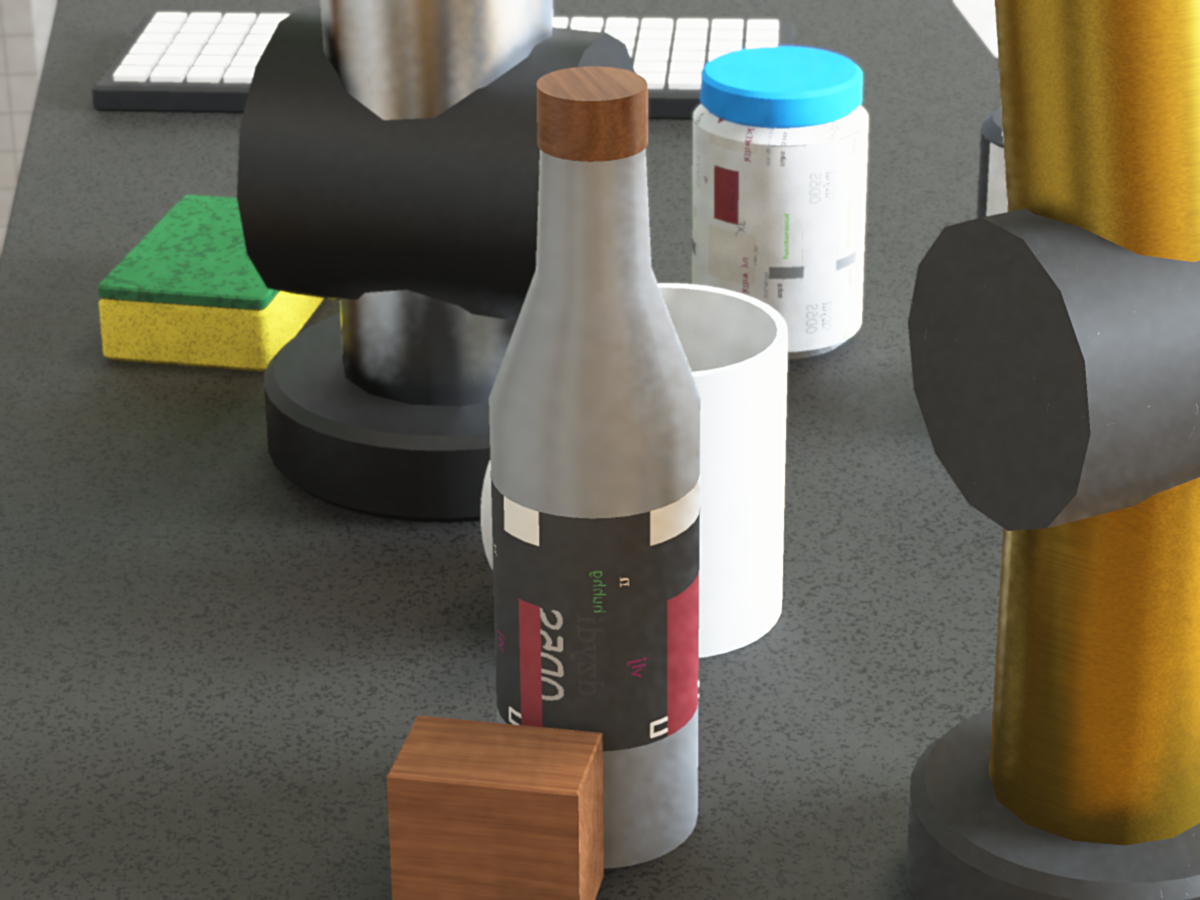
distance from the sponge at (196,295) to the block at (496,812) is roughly forty-three centimetres
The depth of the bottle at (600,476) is eighty centimetres.
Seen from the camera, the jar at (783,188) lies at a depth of one hundred sixteen centimetres.
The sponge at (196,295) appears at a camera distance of one hundred eighteen centimetres.
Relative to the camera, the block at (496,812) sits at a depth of eighty-one centimetres.
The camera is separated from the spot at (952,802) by eighty-two centimetres.
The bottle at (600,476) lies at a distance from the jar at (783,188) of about thirty-eight centimetres.
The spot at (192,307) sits one hundred eighteen centimetres from the camera.
